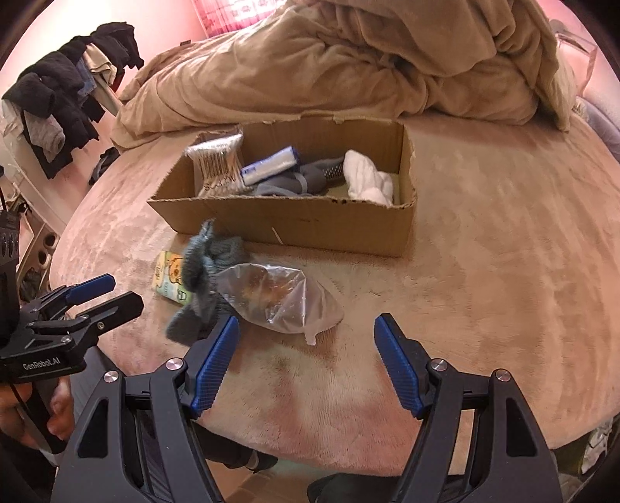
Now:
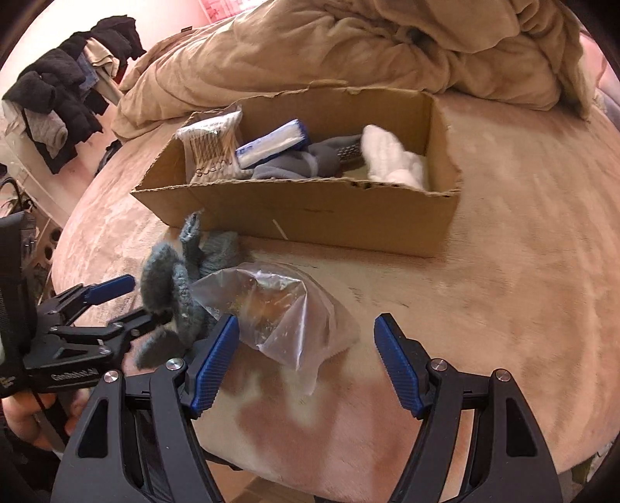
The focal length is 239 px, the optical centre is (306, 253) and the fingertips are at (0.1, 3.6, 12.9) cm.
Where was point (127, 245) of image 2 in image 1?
[137, 249]
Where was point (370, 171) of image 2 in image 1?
[349, 189]
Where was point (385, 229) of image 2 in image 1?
[360, 234]
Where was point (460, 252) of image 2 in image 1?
[424, 252]
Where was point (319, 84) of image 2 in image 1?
[309, 114]
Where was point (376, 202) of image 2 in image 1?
[352, 214]
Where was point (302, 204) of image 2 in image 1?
[295, 215]
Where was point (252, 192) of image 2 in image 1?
[256, 206]
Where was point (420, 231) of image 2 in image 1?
[387, 235]
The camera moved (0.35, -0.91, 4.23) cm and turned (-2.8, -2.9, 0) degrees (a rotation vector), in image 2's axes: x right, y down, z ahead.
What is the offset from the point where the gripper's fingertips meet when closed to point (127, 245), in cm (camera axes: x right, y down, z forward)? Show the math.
Same point in image 1: (137, 249)
Lens distortion: too large to triangulate
Estimated depth ~ 24.3 cm
Right of the camera ~ -22.8 cm
Down from the camera ~ -1.1 cm
Offset = (right, down, depth) - fingertips = (-22.8, -1.1, 24.3) - (0.1, 3.6, 12.9) = (-22.9, -4.7, 11.4) cm
Between the fingers? no
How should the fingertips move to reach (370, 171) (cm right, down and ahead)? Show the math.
Same point in image 1: (349, 189)
Lens distortion: small
With the camera's turn undone = (349, 189) rotated by (2.8, 2.9, 0) degrees = (362, 176)
Parallax in x = 362 - 370 = -8 px, too small to triangulate
Estimated depth ~ 15.9 cm
Right of the camera ~ 4.6 cm
Down from the camera ~ -5.8 cm
Offset = (right, down, depth) - fingertips = (4.6, -5.8, 15.9) - (0.1, 3.6, 12.9) = (4.5, -9.4, 3.0) cm
Between the fingers? no
